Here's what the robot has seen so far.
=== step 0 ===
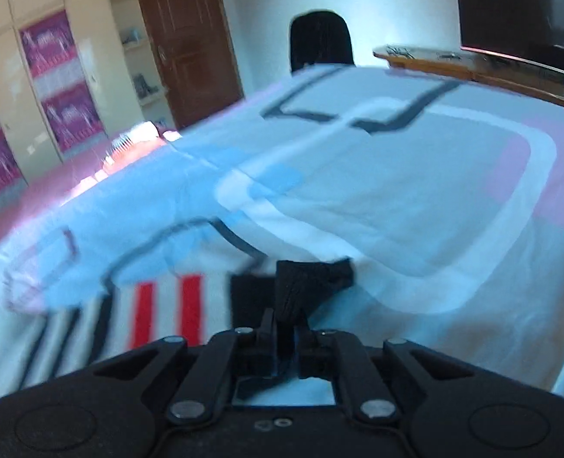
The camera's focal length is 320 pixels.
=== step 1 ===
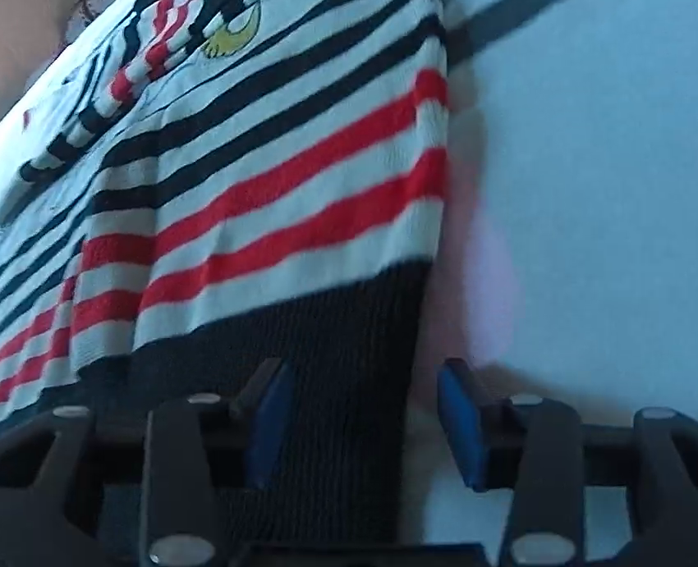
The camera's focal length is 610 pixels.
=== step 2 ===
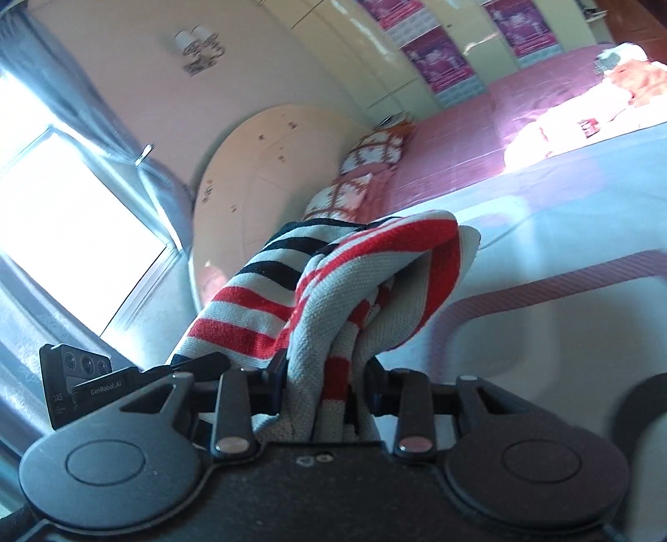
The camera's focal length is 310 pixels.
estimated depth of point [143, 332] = 1060 mm
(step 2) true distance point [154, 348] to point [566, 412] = 1262 mm
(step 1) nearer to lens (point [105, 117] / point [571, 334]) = point [571, 334]
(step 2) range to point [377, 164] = 1583 mm
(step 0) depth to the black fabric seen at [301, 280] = 138 mm
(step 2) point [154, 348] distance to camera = 1077 mm
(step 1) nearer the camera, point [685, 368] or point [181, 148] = point [685, 368]
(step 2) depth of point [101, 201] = 1034 mm
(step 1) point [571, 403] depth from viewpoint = 134 mm
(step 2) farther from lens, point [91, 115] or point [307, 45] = point [307, 45]
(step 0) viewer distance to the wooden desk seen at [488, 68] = 1056 mm
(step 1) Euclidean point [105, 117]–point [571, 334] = 392 mm
